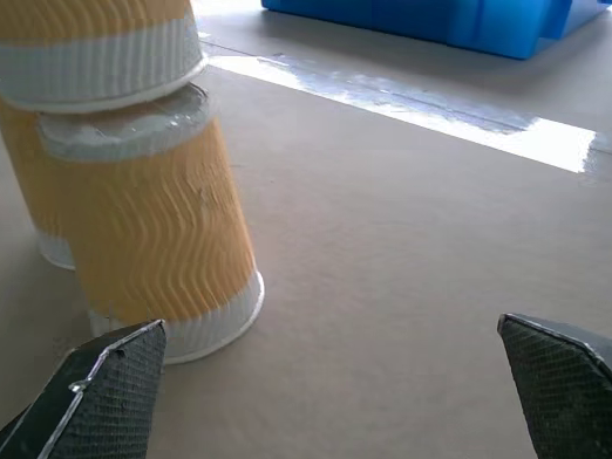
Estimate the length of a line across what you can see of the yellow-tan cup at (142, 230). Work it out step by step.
Actual size ≈ 5.8 cm
Endpoints: (73, 249), (239, 205)
Apparent size = √((239 - 73)² + (249 - 205)²) = 172 px
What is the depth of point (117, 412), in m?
0.075
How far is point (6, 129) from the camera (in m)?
0.186
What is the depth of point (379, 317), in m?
0.188
